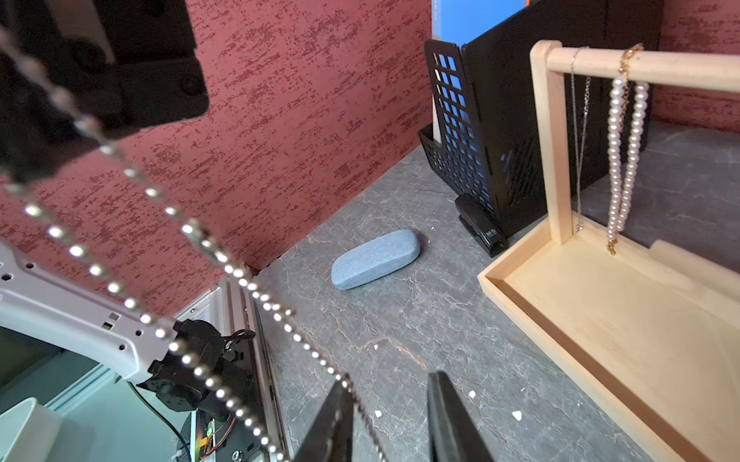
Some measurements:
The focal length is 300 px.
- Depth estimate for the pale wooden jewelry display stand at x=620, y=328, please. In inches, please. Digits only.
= 12.2
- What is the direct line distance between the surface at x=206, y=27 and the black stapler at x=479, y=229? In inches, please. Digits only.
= 21.8
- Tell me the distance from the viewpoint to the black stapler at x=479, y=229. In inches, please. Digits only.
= 17.2
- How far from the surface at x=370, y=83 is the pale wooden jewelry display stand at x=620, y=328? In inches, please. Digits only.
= 24.2
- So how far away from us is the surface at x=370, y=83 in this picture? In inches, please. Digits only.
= 26.9
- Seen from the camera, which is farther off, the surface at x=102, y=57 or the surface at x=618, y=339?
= surface at x=618, y=339
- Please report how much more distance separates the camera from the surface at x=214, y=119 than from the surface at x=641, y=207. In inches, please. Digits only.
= 8.3
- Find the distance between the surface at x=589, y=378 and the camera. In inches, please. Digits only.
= 10.7
